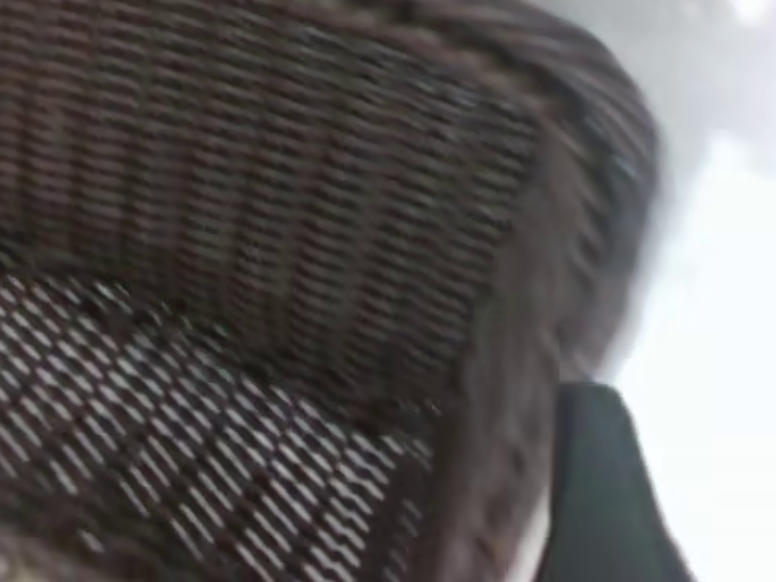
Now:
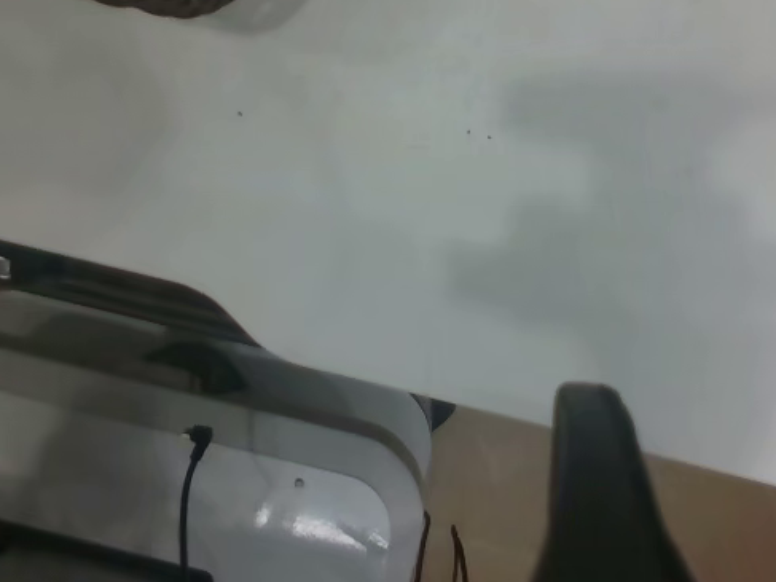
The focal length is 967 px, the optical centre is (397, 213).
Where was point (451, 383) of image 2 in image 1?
out of view
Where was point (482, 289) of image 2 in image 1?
out of view
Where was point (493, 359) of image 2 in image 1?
out of view
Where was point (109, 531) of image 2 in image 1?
out of view
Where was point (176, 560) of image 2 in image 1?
out of view
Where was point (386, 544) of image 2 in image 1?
out of view
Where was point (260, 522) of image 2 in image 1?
out of view
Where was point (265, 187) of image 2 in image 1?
out of view
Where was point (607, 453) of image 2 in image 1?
on the gripper
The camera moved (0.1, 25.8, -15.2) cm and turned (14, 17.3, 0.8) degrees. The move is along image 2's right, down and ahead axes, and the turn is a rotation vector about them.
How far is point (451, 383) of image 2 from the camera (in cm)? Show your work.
Match in image 1: out of view, so can't triangulate
Estimated depth ~ 46.1 cm
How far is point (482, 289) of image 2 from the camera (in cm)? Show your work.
Match in image 1: out of view, so can't triangulate
Estimated depth ~ 45.5 cm
